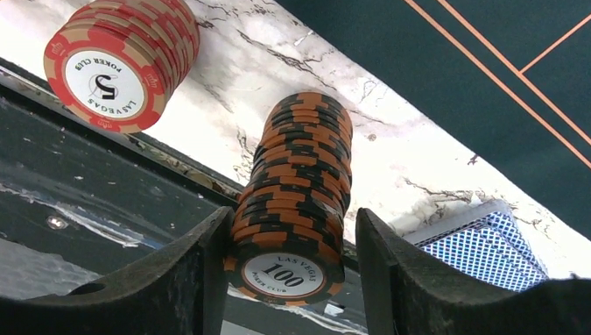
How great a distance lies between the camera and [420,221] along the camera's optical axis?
0.222 m

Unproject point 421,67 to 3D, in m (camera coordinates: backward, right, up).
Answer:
(-0.156, 0.052, 0.041)

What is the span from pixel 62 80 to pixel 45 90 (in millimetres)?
70

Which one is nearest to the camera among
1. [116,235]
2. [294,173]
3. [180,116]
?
[294,173]

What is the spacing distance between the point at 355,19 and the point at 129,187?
6.31 inches

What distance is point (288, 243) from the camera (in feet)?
0.379

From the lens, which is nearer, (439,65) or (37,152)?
(439,65)

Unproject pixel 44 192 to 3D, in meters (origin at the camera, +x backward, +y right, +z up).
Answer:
(-0.231, -0.150, -0.015)

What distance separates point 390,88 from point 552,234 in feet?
0.481

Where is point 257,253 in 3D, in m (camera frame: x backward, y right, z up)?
(-0.118, -0.012, -0.027)

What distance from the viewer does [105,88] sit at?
13.1cm

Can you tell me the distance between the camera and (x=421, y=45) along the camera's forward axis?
0.149 meters

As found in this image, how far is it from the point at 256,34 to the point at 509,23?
0.321ft

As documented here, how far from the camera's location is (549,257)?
235 millimetres

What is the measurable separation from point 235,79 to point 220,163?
5.3cm

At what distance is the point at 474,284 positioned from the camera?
0.237 ft

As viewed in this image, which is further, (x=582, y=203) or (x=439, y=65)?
(x=582, y=203)

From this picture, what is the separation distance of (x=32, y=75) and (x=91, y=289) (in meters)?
0.148

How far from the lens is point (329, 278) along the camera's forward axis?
0.123 metres

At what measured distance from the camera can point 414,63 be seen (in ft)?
0.508

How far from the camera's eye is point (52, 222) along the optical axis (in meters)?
0.246

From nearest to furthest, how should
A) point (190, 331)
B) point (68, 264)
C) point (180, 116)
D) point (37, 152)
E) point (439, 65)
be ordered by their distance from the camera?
point (190, 331) < point (439, 65) < point (180, 116) < point (37, 152) < point (68, 264)
